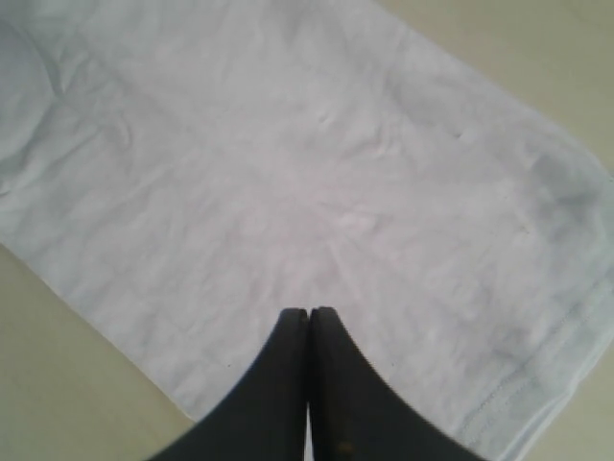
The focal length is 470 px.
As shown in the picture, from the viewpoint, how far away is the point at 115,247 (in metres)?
0.256

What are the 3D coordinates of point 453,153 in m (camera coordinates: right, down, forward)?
(0.076, -0.030, 0.243)

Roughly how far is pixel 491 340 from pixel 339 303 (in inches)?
3.05

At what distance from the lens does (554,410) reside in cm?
23.1

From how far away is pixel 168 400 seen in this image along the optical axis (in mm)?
244

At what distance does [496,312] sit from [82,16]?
0.923 feet

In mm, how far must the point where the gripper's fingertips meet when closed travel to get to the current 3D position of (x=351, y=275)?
124

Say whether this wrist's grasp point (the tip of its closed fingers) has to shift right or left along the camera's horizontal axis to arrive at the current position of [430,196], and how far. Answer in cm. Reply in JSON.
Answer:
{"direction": "right", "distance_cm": 6.2}

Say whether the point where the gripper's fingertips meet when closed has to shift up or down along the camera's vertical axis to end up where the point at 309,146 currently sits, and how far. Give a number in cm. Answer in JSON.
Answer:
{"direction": "up", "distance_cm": 6.9}

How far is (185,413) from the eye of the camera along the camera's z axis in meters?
0.242

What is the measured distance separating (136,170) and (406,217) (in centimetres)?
14.8

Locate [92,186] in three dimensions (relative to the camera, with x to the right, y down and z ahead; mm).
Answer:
(-117, -14, 262)

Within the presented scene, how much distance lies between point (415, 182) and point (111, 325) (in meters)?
0.175

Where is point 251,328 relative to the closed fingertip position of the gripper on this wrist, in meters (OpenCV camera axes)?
(-0.029, 0.027, 0.125)

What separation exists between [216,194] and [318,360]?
0.577ft

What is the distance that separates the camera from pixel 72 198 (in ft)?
0.859

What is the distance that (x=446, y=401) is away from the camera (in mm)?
235

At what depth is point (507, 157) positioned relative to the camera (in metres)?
0.244

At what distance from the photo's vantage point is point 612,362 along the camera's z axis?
23.3 centimetres

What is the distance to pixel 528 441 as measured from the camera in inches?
9.05

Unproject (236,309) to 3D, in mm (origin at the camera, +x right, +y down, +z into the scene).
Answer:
(-36, 51, 247)

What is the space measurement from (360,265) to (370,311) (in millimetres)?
24
